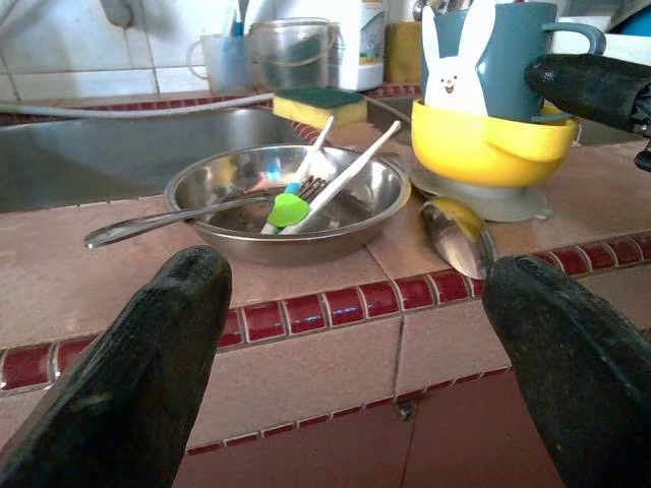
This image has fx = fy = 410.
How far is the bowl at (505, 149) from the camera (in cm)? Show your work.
True size: about 9.6 cm
Edges: (412, 138), (563, 157)
Apparent size = sqrt((563 - 412)^2 + (157 - 138)^2) = 152 px
Depth = focal length * true size / apparent size = 410 * 9.6 / 152 = 25.9 cm
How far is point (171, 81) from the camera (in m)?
0.63
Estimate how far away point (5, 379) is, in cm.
16.7
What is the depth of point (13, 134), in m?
0.52
